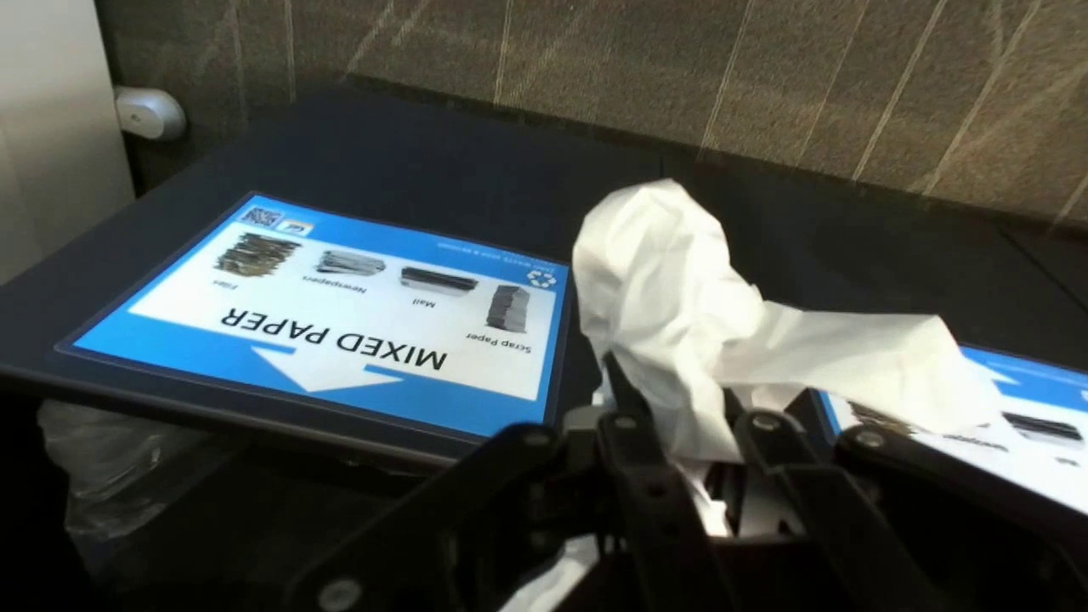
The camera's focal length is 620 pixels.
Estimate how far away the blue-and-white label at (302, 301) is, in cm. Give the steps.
Real size ≈ 27.8 cm
Edges: (160, 272), (554, 353)
Size in the image = √((554 - 160)² + (353 - 272)²) = 402 px
Distance from the camera = focal length · real size / size in the image = 620 · 27.8 / 402 = 42.9 cm
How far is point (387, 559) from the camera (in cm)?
8.4
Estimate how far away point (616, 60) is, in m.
0.838
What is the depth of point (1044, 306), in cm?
65.5
